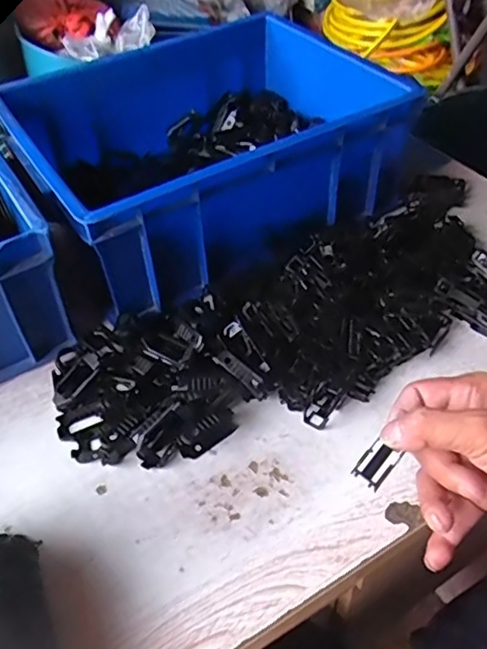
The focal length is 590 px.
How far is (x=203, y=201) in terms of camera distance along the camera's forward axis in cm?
47.3

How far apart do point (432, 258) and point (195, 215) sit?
227mm

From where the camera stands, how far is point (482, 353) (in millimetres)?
487

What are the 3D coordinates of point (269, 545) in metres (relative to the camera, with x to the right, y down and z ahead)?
(0.017, 0.144, 0.381)

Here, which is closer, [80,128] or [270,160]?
[270,160]

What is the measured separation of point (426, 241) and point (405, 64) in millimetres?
1685

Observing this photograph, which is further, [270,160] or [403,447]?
[270,160]

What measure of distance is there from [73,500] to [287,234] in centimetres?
29.7

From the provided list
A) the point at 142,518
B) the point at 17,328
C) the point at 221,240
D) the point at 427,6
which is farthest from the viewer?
the point at 427,6

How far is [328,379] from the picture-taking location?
1.474 feet

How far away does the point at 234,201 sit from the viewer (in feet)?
1.627

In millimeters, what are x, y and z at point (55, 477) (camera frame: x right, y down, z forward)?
(-134, 109, 419)

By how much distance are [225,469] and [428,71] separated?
6.749 feet

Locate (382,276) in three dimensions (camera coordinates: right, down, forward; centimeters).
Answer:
(11.7, -4.1, 50.0)

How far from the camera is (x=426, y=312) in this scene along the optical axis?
0.488 m

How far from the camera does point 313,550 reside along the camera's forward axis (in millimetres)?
378

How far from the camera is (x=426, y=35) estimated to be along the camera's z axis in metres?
1.991

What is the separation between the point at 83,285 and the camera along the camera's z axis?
0.539 metres

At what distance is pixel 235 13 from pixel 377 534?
98.26 inches

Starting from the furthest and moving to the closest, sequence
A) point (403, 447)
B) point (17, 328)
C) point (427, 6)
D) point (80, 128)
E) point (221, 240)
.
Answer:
point (427, 6), point (80, 128), point (221, 240), point (17, 328), point (403, 447)

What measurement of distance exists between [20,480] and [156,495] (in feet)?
0.322

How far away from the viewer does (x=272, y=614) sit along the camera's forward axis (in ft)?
1.156
